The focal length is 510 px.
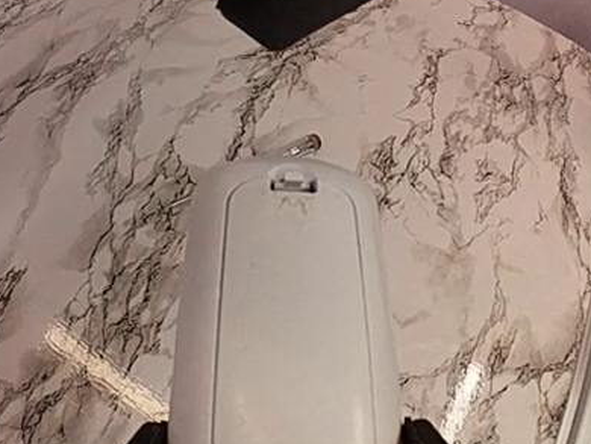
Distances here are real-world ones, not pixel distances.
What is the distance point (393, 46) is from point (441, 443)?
45.7 centimetres

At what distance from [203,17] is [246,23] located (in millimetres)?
414

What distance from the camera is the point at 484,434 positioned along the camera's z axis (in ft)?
1.024

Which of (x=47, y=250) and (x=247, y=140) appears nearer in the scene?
(x=47, y=250)

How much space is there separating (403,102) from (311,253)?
0.376 meters

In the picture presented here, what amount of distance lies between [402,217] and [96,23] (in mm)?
335

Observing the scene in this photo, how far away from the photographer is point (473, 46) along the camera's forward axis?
1.657 feet

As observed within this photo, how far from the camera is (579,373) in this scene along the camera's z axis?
1.119 feet

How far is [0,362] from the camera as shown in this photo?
285mm

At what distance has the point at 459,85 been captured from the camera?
0.469m

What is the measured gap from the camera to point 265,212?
10.4cm

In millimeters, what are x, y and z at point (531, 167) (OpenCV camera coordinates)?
(216, -47, 433)

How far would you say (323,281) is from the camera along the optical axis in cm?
9.7

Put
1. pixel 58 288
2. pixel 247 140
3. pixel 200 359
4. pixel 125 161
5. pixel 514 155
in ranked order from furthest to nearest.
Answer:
pixel 514 155, pixel 247 140, pixel 125 161, pixel 58 288, pixel 200 359

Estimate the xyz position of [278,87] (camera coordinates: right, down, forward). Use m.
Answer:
(-0.015, -0.116, 0.430)

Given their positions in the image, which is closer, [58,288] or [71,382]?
[71,382]

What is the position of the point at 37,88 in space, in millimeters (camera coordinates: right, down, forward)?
(-223, -112, 392)

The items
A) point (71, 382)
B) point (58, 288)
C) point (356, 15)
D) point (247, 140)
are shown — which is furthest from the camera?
point (356, 15)

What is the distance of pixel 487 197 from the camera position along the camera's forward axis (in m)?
0.408

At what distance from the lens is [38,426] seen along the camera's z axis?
0.272m

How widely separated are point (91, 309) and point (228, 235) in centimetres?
25.0

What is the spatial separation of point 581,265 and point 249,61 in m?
0.342

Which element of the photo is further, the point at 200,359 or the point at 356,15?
the point at 356,15
